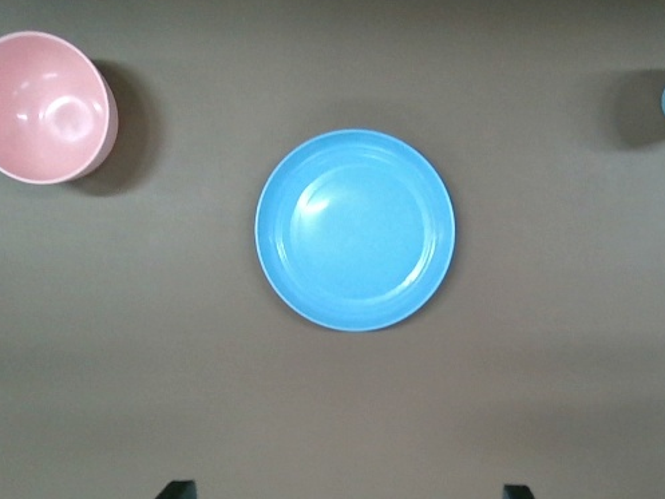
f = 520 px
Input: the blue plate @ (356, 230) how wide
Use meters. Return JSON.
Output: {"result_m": 0.202}
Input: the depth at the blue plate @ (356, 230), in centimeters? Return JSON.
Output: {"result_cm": 53.2}
